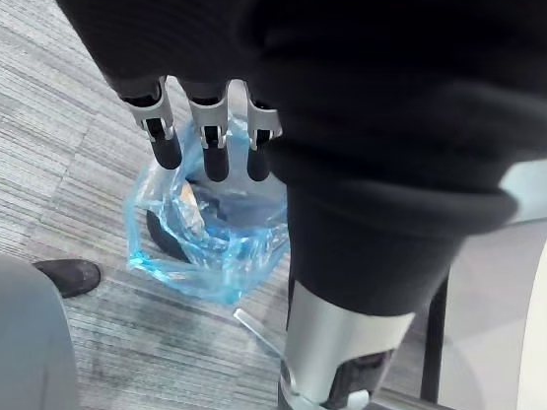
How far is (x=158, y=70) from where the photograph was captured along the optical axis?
0.076 meters

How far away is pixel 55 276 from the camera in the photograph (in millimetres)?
458

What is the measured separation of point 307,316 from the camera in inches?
3.56

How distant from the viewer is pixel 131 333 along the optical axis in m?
0.540

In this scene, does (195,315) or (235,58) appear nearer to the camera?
(235,58)

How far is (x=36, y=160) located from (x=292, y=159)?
616 millimetres

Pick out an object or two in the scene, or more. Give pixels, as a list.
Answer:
- bin (195,229)

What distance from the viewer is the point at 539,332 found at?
17.8 cm

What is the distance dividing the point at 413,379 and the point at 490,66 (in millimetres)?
1060

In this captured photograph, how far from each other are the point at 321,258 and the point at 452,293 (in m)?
1.104

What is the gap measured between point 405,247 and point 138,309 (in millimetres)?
595

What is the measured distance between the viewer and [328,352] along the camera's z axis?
91 millimetres

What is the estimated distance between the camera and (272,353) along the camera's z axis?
674mm

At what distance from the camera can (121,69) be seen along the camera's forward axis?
77 millimetres

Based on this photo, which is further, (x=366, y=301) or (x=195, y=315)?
(x=195, y=315)

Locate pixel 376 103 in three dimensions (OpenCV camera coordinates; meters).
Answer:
(0.018, -0.018, 0.053)

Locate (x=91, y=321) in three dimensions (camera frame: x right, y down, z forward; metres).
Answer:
(-0.321, 0.205, 0.512)

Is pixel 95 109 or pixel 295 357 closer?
pixel 295 357
